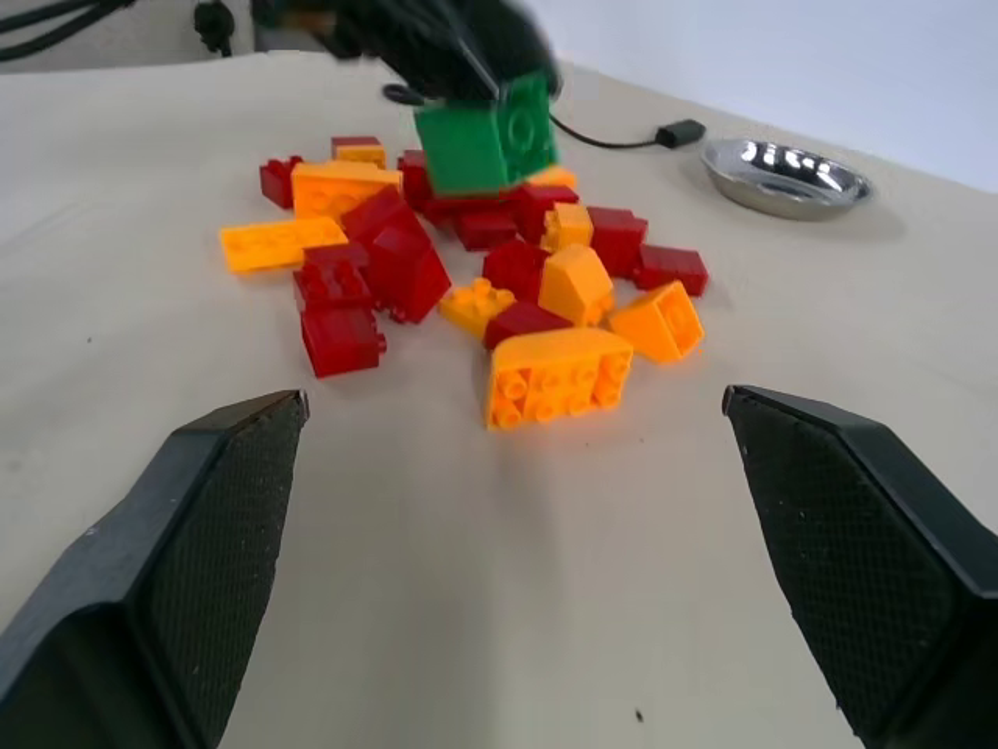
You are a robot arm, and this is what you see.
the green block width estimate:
1.2 inches
